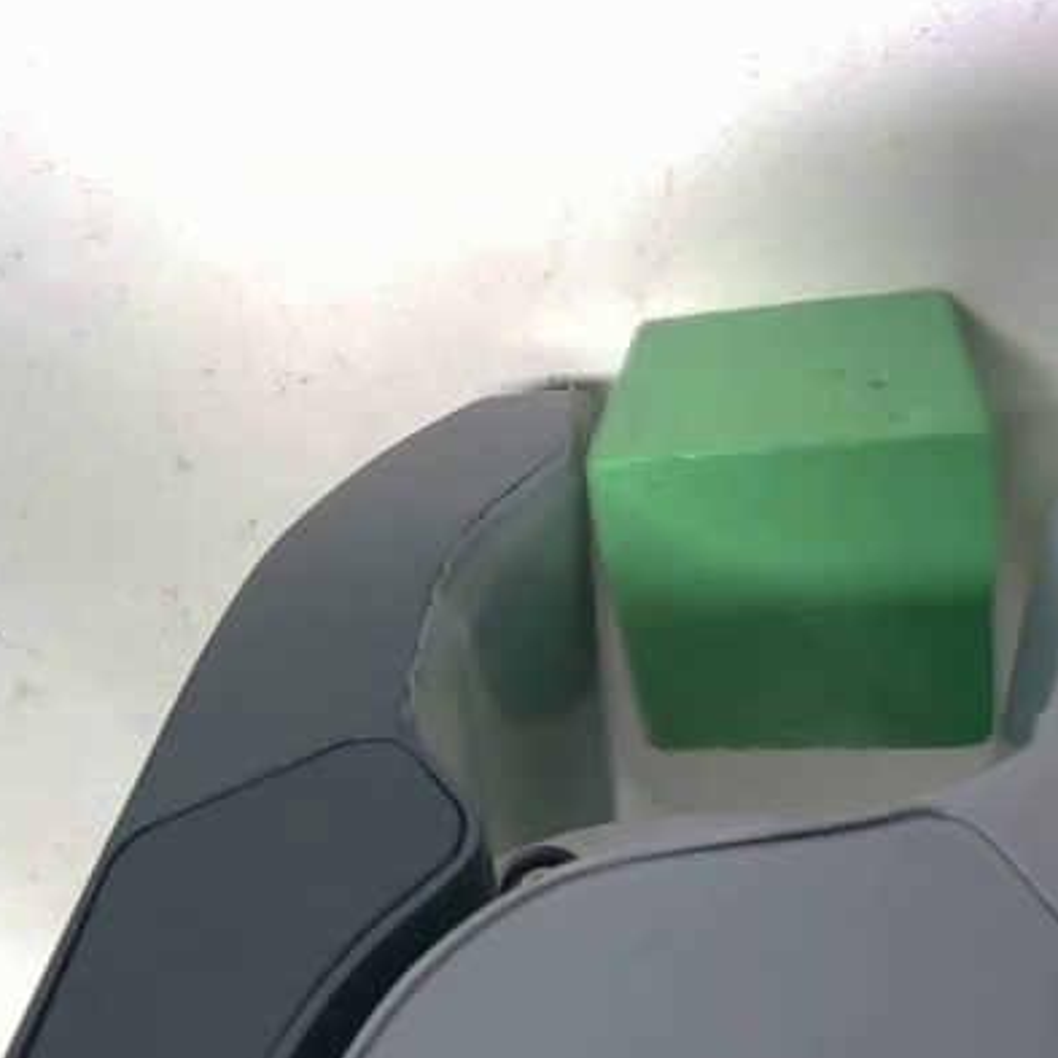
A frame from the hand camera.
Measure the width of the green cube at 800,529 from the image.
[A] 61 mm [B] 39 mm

B

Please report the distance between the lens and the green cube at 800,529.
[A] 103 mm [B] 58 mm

A

